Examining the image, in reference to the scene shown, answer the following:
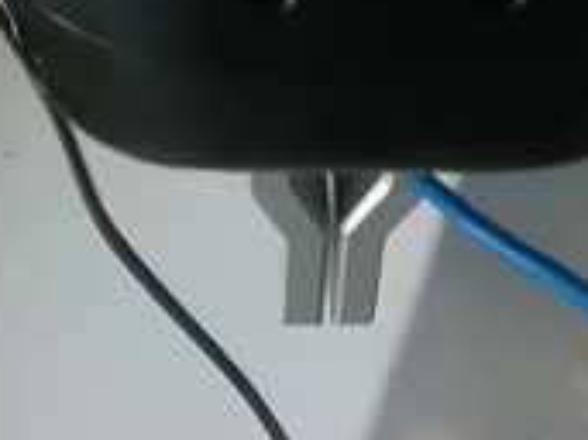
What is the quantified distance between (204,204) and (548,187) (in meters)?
0.110

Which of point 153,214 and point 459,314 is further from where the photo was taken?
point 153,214

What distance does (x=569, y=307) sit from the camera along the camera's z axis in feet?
0.894

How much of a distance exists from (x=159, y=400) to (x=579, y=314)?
12.6cm

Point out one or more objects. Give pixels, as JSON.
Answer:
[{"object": "thin black wire", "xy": [94, 201]}]

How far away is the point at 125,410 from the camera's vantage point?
32.1 centimetres

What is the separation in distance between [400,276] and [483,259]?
0.92 inches

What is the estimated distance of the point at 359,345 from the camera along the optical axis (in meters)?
0.290

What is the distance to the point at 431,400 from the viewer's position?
0.894 ft

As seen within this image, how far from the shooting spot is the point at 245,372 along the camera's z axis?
303 millimetres

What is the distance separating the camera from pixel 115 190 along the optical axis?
356mm

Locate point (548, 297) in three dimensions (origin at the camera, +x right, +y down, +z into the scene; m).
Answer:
(0.066, 0.020, 0.276)

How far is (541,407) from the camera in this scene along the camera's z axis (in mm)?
262

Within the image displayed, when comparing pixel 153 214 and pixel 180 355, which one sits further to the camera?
pixel 153 214

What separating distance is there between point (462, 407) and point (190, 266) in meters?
0.102

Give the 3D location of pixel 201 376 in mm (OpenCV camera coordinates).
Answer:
(-28, 47, 312)

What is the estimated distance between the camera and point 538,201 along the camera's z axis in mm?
291
